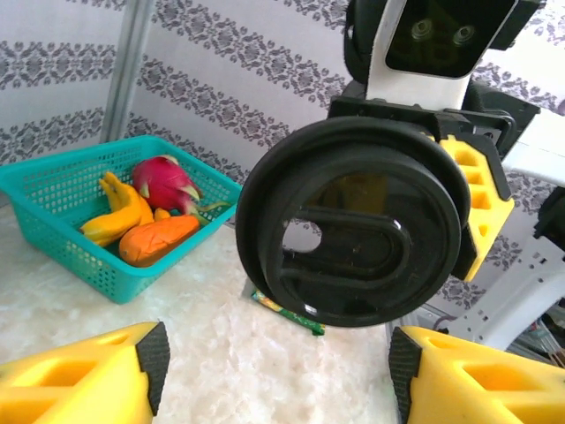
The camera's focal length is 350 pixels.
The camera's distance to the black lid at 353,222 comes out to 4.8 inches.
Relative to the gripper, the black lid at 353,222 is on the right.
In the eye-in-hand camera, the up/down gap between the gripper's aim and the black lid at 353,222 is 0.6 inches up.
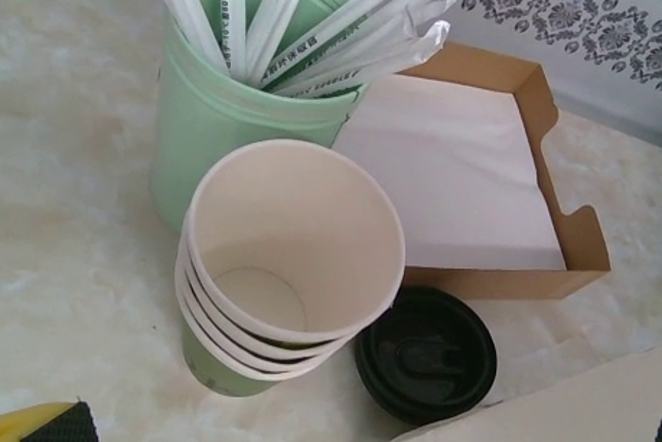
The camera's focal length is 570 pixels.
The camera's distance to the spare lid comes out to 14.7 inches.
Relative to the gripper, the spare lid is on the right.
